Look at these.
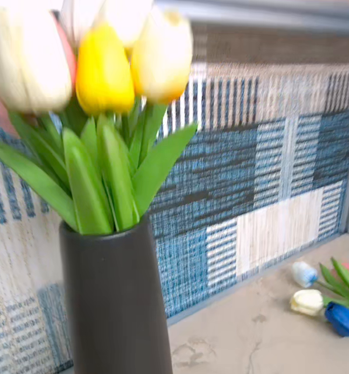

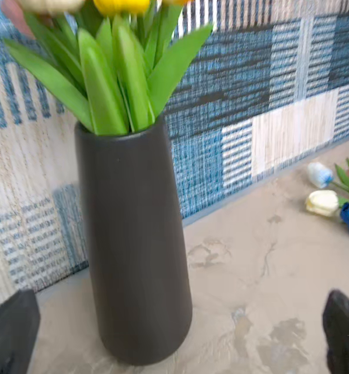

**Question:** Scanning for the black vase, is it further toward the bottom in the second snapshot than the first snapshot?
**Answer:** no

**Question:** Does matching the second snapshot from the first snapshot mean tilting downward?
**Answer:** yes

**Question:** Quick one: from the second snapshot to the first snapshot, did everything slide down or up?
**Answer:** down

